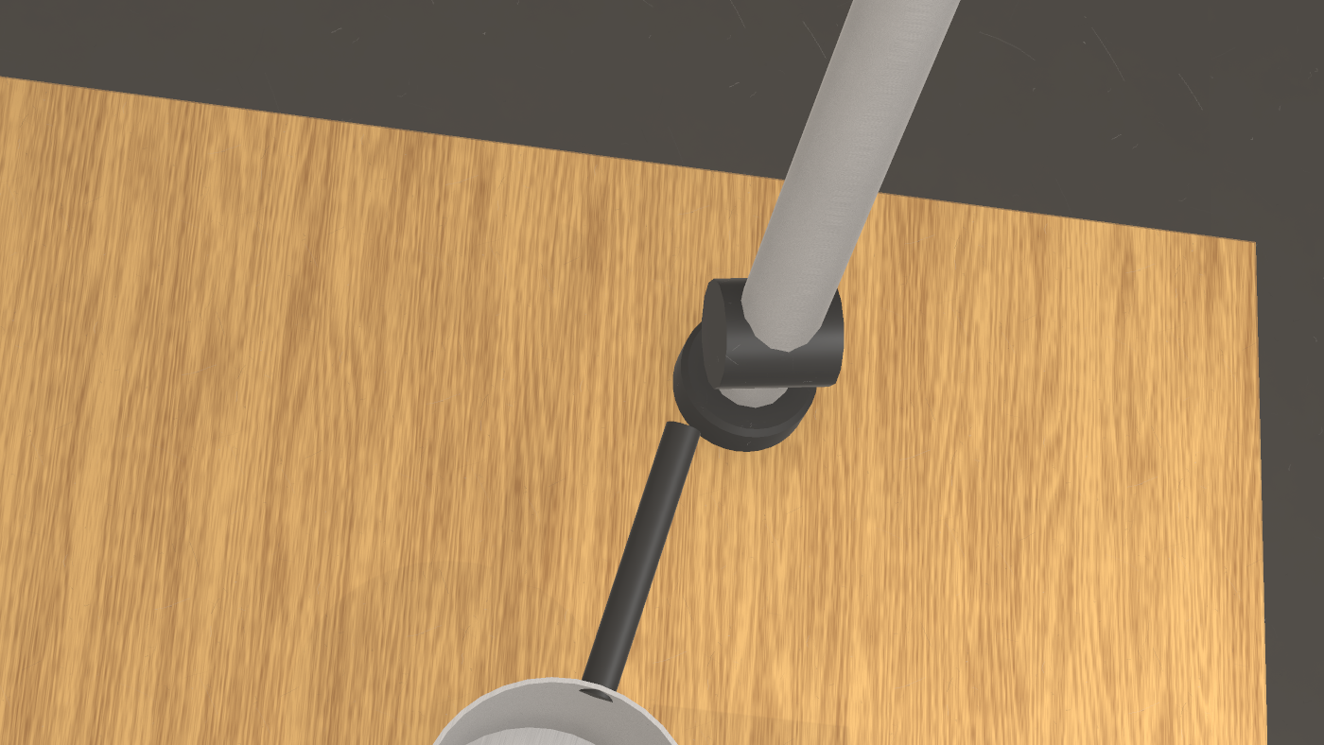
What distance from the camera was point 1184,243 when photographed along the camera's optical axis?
216.4 centimetres

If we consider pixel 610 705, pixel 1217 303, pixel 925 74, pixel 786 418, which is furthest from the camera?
pixel 1217 303

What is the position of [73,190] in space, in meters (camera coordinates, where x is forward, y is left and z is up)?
(2.023, 0.376, 0.116)

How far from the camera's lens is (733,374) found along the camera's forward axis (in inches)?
76.55

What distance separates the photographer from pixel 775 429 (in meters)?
2.02

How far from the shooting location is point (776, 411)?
2.02m

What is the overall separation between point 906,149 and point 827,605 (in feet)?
3.33

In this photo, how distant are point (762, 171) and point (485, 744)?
3.570 feet

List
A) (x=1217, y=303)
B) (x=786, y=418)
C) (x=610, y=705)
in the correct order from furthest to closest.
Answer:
1. (x=1217, y=303)
2. (x=786, y=418)
3. (x=610, y=705)

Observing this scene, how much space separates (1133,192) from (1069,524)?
97.5 cm

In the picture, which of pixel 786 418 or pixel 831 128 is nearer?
pixel 831 128

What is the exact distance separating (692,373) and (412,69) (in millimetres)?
948

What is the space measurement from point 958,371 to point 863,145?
0.38m

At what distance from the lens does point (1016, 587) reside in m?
2.04

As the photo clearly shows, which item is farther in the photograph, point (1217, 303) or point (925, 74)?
point (1217, 303)

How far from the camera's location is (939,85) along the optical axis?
2992 millimetres

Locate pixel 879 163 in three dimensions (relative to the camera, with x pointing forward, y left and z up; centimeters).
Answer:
(176.9, -12.1, 11.7)

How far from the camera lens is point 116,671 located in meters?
1.91

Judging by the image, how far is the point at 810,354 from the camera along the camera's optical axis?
194.6 cm

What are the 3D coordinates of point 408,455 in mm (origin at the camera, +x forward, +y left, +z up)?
(1999, 160, -52)

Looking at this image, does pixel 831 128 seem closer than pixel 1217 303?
Yes

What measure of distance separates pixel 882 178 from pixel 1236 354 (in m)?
0.44

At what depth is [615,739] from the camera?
6.312ft
